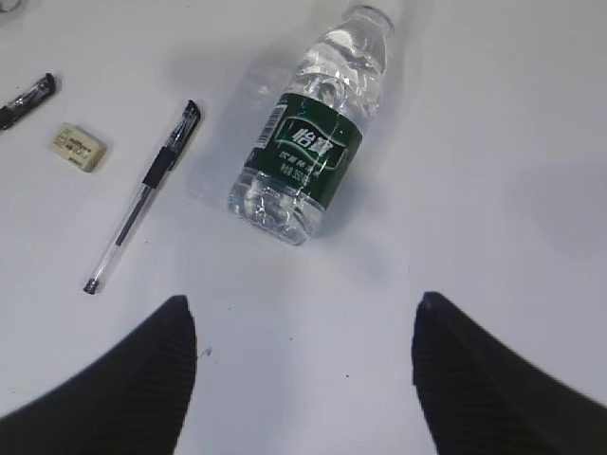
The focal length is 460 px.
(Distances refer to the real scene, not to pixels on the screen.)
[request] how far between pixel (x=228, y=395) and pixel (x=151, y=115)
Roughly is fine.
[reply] around 20 centimetres
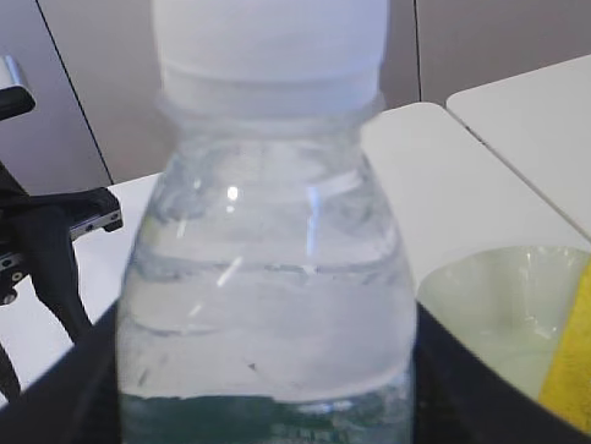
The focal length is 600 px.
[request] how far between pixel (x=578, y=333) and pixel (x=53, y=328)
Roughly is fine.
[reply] around 47 centimetres
